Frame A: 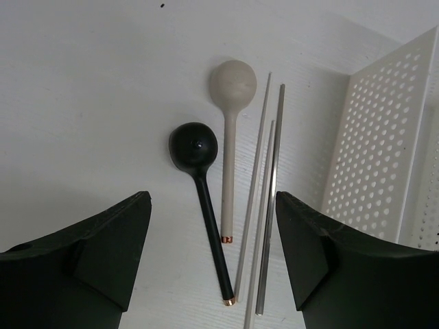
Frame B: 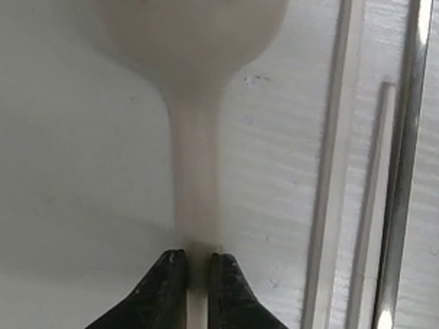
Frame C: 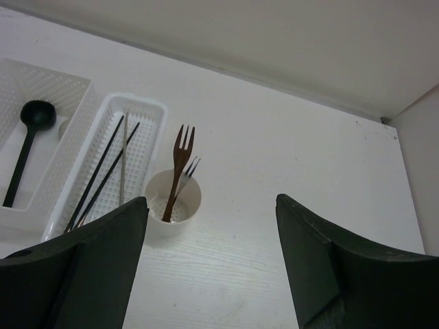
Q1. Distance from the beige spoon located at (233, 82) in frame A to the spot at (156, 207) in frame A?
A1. 137 millimeters

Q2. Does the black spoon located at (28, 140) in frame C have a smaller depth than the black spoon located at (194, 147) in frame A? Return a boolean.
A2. False

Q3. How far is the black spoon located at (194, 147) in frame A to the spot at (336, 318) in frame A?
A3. 181 millimeters

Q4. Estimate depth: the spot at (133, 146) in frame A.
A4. 248 millimeters

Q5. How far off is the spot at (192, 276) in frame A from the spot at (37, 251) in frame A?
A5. 200 millimeters

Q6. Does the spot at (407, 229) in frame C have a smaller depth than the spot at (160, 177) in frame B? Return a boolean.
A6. False

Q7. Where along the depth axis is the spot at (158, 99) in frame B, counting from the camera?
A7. 141 millimeters

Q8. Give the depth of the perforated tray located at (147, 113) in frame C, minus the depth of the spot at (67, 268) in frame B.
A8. 321 millimeters

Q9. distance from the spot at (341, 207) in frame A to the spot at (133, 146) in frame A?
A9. 202 millimeters

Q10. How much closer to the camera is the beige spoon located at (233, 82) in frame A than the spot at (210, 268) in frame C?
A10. 145 millimeters

